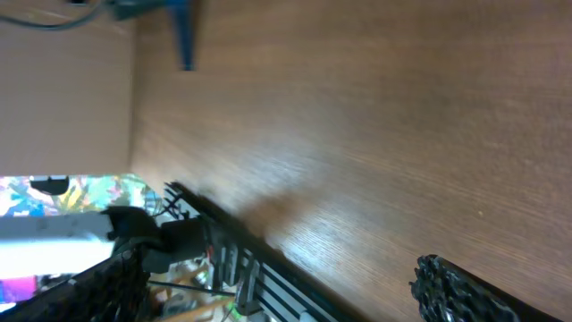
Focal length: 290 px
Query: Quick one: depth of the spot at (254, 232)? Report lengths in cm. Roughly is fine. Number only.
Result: 41
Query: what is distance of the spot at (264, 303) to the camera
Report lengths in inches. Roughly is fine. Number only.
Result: 14
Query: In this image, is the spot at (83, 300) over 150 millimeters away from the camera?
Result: no
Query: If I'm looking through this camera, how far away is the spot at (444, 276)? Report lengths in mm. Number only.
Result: 82
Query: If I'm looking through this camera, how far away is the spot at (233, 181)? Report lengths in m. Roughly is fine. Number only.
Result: 0.44
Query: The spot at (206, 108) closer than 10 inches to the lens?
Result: no
